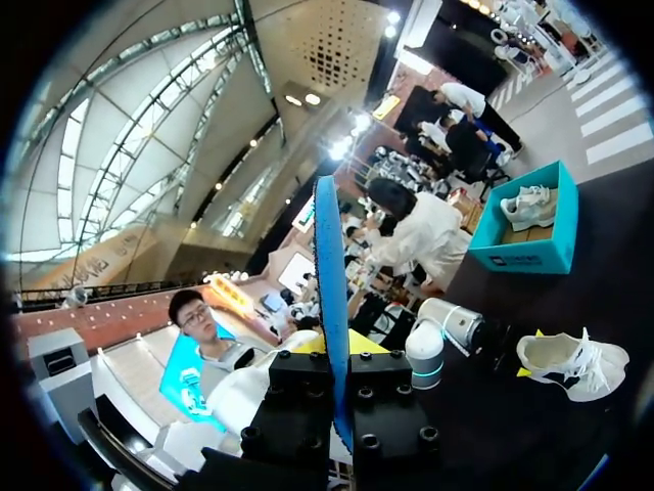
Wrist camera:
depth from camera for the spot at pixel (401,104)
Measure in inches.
around 194.3 in
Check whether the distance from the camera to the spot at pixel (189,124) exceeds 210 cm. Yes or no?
yes
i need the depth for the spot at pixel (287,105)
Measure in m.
around 5.224 m
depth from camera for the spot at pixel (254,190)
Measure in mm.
around 6157 mm
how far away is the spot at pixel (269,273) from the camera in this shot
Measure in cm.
around 681.5 cm
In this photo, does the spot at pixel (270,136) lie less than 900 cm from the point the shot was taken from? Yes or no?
yes
